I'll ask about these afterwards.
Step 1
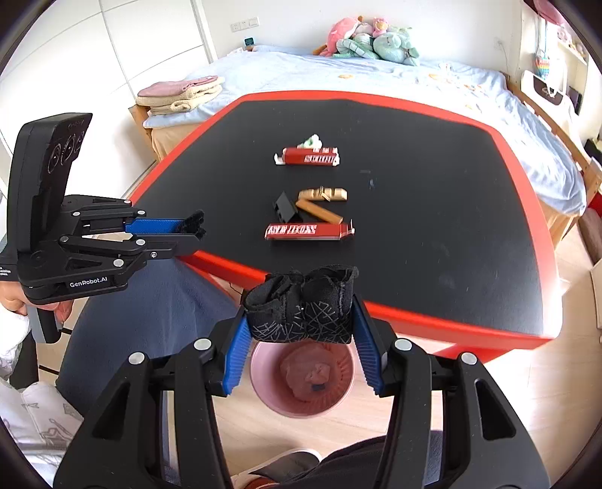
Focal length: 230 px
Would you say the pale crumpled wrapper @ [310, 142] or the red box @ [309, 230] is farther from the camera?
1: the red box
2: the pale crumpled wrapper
2: the pale crumpled wrapper
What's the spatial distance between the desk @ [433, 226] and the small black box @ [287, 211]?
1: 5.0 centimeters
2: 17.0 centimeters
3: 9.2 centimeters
2: 17.0 centimeters
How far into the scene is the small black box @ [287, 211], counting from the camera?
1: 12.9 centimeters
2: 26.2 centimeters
2: 26.2 centimeters
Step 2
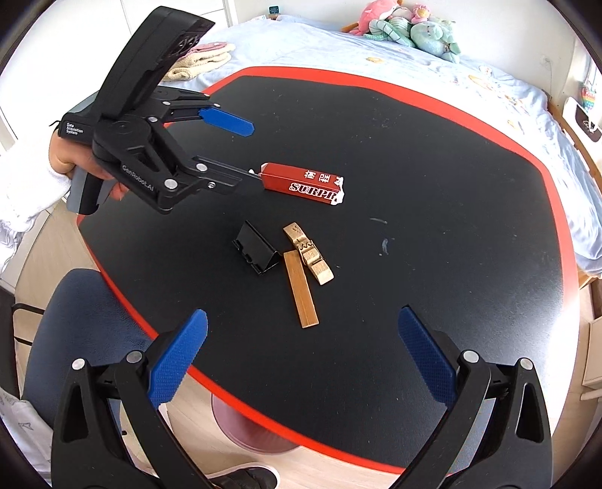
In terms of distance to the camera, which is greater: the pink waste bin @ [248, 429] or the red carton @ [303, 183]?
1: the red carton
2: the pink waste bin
2: the pink waste bin
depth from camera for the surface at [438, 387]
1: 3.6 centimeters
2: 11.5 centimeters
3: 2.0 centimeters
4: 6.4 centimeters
4: 6.4 centimeters
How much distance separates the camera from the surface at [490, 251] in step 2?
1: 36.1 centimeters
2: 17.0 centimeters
2: 17.0 centimeters
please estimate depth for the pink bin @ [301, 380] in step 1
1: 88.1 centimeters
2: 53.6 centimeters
2: 53.6 centimeters
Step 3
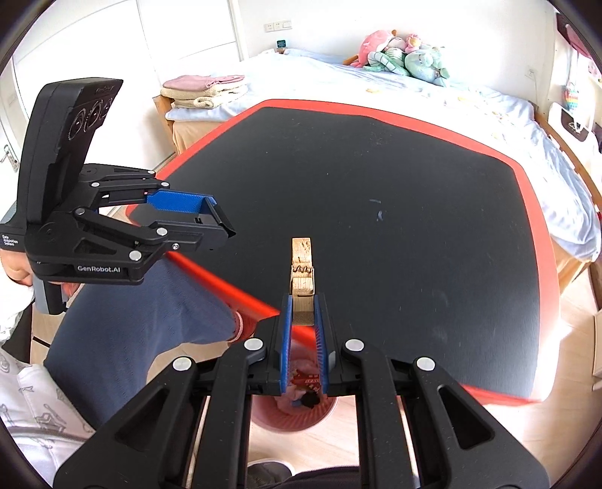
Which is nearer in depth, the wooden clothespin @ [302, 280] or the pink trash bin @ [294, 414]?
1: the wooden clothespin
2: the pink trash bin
1: the wooden clothespin
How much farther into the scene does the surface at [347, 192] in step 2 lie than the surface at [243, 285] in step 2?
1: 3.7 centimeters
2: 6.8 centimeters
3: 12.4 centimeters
1: 3.7 centimeters
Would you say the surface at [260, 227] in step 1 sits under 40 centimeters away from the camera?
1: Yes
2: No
1: Yes
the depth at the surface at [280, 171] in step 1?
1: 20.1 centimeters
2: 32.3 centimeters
2: 32.3 centimeters
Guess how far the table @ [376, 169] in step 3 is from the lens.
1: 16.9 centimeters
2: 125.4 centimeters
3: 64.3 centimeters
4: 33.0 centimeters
4: 33.0 centimeters
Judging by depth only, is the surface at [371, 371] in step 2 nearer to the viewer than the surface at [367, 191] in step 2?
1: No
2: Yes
2: Yes
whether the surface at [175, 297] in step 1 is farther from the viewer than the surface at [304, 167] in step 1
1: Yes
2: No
2: No
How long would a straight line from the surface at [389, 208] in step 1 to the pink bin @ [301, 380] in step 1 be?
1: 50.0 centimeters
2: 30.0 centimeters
1: 50.0 centimeters
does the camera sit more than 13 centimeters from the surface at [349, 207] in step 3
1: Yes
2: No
1: Yes
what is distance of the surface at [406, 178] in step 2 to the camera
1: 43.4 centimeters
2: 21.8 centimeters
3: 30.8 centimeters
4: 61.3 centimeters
2: 21.8 centimeters
